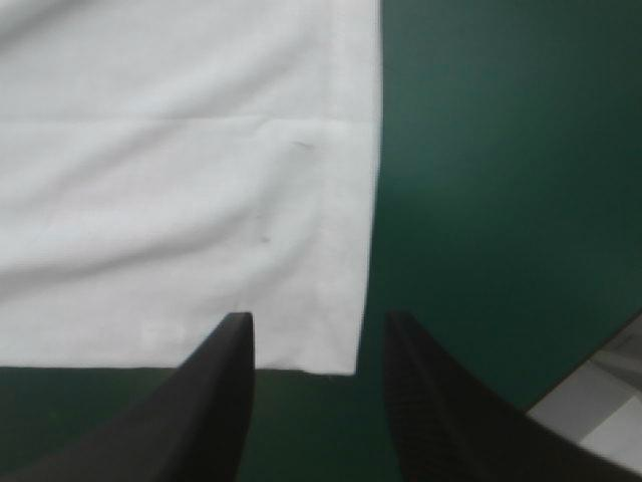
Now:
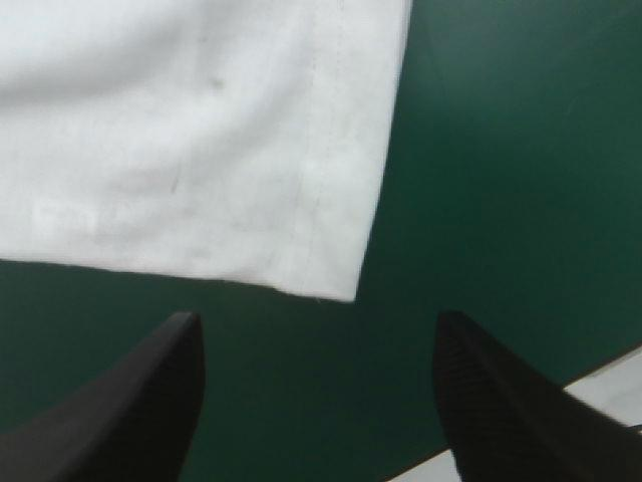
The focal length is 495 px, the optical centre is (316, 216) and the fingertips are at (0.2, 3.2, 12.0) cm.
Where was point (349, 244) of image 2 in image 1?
[349, 334]
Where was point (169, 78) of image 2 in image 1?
[237, 239]
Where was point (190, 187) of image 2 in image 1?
[246, 305]
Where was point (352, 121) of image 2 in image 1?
[346, 256]
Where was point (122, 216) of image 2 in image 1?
[202, 329]
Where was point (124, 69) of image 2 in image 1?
[211, 236]
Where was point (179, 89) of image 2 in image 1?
[243, 245]
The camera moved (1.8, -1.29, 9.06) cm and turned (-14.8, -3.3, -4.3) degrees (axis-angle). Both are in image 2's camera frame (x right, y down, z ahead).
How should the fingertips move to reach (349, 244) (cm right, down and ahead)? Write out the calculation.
Same point in image 1: (349, 334)
Lens distortion: small
Corrected for the turn = (349, 334) rotated by (14.8, 3.3, 4.3) degrees = (373, 207)
Parallax in y = 207 − 244 = -37 px
Pixels from centre = 207 − 216 = -9 px
Depth = (focal length × move down − pixels from centre × move ahead) ÷ parallax = (495 × (-1.29) − (-9) × 9.06) ÷ (-37) = (-638.55 − (-81.54)) ÷ (-37) = -557.01 ÷ (-37) = 15.1 cm
Right of the camera = (x − centre x) × depth ÷ focal length = (349 − 316) × 15.1 ÷ 495 = 1.0 cm
Down from the camera = (y − centre y) × depth ÷ focal length = (244 − 216) × 15.1 ÷ 495 = 0.9 cm
From the fingertips = (right, down, depth) − fingertips = (1.0, 0.9, 15.1) − (0.2, 3.2, 12.0) = (0.8, -2.3, 3.1) cm
Between the fingers? no
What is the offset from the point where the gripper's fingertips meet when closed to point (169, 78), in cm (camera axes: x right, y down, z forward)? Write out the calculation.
Same point in image 1: (237, 239)
Lens distortion: small
Corrected for the turn = (237, 239) rotated by (14.8, 3.3, 4.3) degrees = (268, 105)
Parallax in x = 268 − 169 = 99 px
Pixels from centre = 268 − 316 = -48 px
Depth = (focal length × move right − pixels from centre × move ahead) ÷ parallax = (495 × 1.8 − (-48) × 9.06) ÷ 99 = (891 − (-434.88)) ÷ 99 = 1325.88 ÷ 99 = 13.4 cm
Right of the camera = (x − centre x) × depth ÷ focal length = (169 − 316) × 13.4 ÷ 495 = -4.0 cm
Down from the camera = (y − centre y) × depth ÷ focal length = (78 − 216) × 13.4 ÷ 495 = -3.7 cm
From the fingertips = (right, down, depth) − fingertips = (-4.0, -3.7, 13.4) − (0.2, 3.2, 12.0) = (-4.2, -6.9, 1.4) cm
Between the fingers? no
